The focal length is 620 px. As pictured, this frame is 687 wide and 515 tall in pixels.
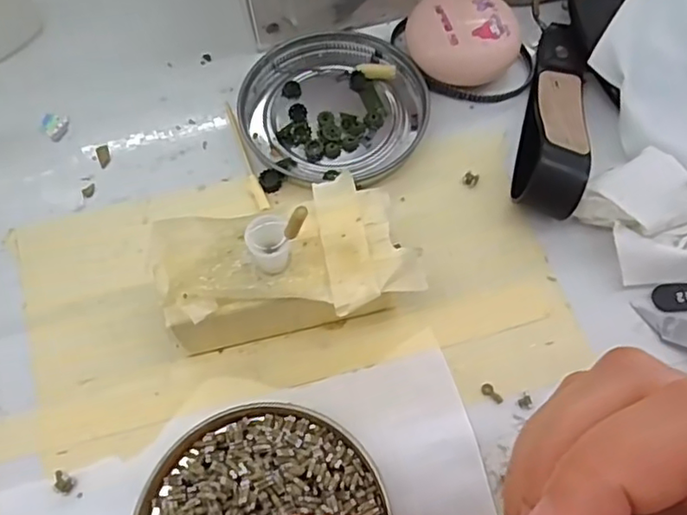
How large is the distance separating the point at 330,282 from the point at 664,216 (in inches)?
4.91

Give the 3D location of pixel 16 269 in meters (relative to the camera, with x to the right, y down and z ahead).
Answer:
(-0.127, 0.005, 0.240)

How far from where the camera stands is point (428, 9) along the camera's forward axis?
0.872 feet

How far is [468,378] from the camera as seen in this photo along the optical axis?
0.715ft

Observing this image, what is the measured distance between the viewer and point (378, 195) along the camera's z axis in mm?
215

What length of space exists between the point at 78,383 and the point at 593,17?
256 mm

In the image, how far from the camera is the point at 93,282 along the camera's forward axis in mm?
236

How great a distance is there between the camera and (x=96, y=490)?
0.204 metres

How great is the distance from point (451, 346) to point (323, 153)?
9.7 centimetres

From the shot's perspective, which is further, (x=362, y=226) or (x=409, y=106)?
(x=409, y=106)

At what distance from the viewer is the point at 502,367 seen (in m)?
0.219

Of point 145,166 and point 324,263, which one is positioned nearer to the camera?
point 324,263

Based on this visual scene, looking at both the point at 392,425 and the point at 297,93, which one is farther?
the point at 297,93

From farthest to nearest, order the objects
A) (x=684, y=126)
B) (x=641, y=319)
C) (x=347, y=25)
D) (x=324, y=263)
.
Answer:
(x=347, y=25) > (x=684, y=126) > (x=641, y=319) > (x=324, y=263)

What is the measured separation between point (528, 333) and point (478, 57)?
0.117 meters

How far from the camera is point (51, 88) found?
28.0cm

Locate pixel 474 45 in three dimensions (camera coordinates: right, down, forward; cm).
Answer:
(5.5, -8.8, 25.6)

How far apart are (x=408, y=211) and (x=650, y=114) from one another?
106mm

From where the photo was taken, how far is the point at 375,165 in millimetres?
256

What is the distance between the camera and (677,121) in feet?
0.827

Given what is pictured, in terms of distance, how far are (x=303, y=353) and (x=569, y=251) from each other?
0.110 meters

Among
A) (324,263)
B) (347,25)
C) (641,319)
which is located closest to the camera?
(324,263)

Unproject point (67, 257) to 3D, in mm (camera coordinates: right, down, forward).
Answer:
(-108, 0, 241)
